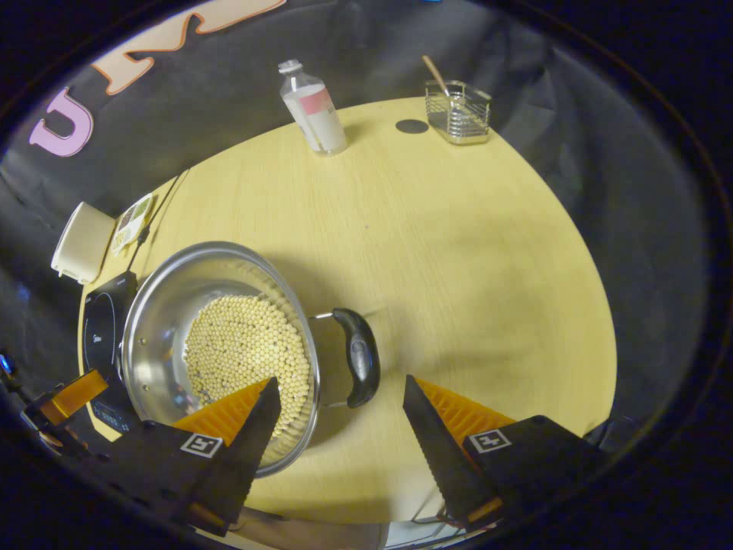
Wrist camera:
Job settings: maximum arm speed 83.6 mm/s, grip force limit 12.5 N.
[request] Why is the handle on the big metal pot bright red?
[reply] The pot's handle is actually black, not red.
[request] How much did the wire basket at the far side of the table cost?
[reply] Can't tell from the photo.
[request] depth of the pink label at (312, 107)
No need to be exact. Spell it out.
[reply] Twenty-five centimetres
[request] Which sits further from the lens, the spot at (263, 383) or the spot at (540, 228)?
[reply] The spot at (540, 228)
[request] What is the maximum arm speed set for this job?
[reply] The maximum arm speed is set to 83.6 mm/s.
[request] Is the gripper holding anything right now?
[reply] No, its jaws are open and empty.
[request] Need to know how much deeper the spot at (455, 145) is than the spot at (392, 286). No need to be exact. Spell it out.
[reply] Seven centimetres
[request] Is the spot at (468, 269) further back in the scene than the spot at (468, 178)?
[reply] Nope
